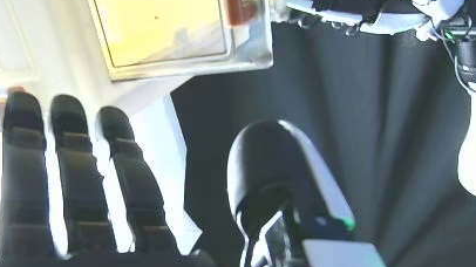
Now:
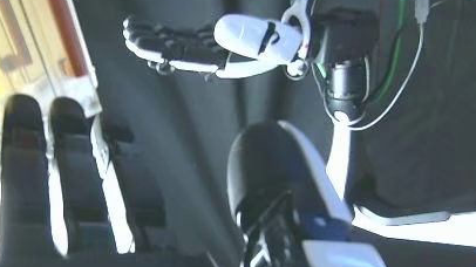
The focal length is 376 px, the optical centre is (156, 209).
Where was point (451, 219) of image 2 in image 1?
out of view
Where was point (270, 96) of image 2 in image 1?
[417, 80]
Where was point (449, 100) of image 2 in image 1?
out of view
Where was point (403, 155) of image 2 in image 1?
out of view
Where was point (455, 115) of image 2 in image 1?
out of view
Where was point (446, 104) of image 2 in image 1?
out of view
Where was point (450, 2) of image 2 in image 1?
out of view
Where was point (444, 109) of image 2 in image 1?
out of view
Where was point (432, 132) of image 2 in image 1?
out of view
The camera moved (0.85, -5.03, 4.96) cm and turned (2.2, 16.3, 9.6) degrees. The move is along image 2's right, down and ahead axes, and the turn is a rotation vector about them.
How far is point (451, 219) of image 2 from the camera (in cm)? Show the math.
In image 1: out of view, so can't triangulate
Depth ≈ 43.8 cm
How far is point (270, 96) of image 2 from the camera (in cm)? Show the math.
In image 1: (417, 80)
Lens distortion: too large to triangulate
Depth ≈ 75.6 cm
